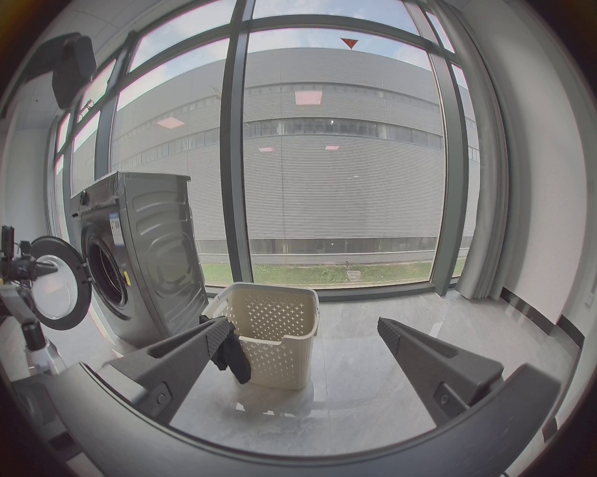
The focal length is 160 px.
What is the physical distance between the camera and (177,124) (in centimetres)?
80.5

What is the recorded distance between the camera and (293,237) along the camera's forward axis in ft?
3.340

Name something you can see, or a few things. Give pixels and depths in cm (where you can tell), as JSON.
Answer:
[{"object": "beige laundry basket", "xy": [274, 317], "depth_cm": 67.8}, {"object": "curtain", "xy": [492, 186]}, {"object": "black garment", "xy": [231, 355]}, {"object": "grey washing machine", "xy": [149, 248]}]

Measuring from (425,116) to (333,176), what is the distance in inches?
31.15

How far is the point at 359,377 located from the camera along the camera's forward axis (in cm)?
51.5

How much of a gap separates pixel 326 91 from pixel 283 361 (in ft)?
4.229

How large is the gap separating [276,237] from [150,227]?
27.15 inches

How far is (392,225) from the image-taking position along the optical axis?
97.4 cm

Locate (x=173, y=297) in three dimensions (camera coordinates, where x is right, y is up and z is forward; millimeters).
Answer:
(-558, -264, 575)

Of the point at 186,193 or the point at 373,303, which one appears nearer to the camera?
the point at 186,193

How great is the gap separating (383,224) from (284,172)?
0.699 m

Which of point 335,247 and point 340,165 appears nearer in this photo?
point 340,165

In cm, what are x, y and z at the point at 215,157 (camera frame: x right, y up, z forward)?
(-51.3, 48.8, 85.5)

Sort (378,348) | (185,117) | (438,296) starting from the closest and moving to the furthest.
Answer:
(378,348), (185,117), (438,296)

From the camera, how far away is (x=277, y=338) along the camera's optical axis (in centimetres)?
71.2

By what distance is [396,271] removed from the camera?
108.3 cm

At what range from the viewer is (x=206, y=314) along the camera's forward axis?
0.472 metres

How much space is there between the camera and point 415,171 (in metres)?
0.854
